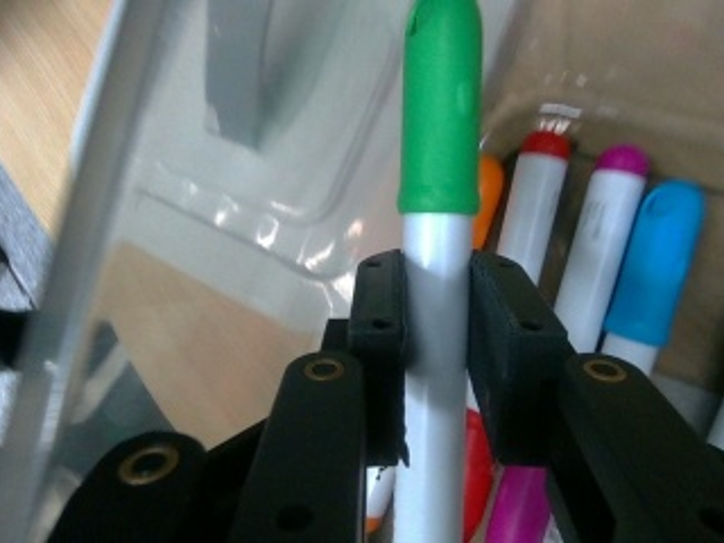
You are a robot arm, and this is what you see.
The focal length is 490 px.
How much distance separates the camera from the green-capped marker at (440, 136)? Answer: 9.5 cm
Depth of the surface at (243, 340) from the viewer? Answer: 21.0 cm
Please report the distance between the lens and the surface at (707, 164). Answer: 14.7 cm
ok so the surface at (697, 182) and the surface at (381, 286), which one is further away from the camera in this shot Answer: The surface at (697, 182)
Please report the distance between the lens and the surface at (593, 161). Answer: 15.8 cm
Between the green-capped marker at (440, 136) and the surface at (381, 286), how far is it? Answer: 3.2 cm
Guess how far the surface at (636, 358) is from the lens. Answer: 13.6 cm
depth from camera for the surface at (173, 290) Answer: 22.2 cm
